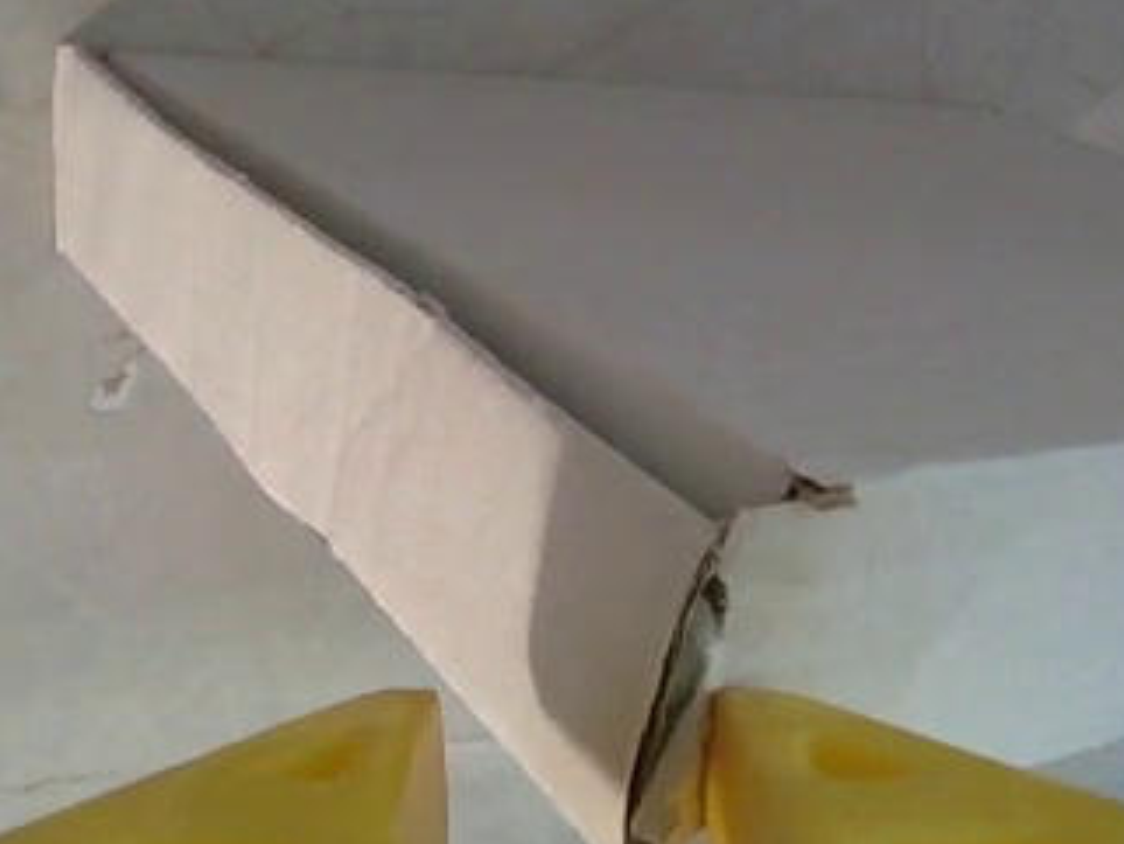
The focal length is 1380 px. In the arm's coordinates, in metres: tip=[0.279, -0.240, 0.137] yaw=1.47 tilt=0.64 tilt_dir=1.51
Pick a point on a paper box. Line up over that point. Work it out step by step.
Paper box: at (978, 432)
Going straight down, the gripper lands at: (534, 720)
Gap right in the picture ≈ 0.036 m
Gap up in the picture ≈ 0.014 m
Picture right, in the arm's axes = (cos(yaw), sin(yaw)) = (cos(1.47), sin(1.47)) = (0.101, 0.995)
Picture up, in the arm's axes = (-sin(yaw), cos(yaw)) = (-0.995, 0.101)
Move = gap right × picture right + gap up × picture up = 0.036 × (0.101, 0.995) + 0.014 × (-0.995, 0.101) = (-0.010, 0.037) m
New position = tip + move = (0.279, -0.240) + (-0.010, 0.037) = (0.269, -0.203) m
Distance to move = √((-0.010)² + 0.037²) = 0.038 m
Lined up before moving (within 0.02 m)? 0.038 ≥ 0.02, so no
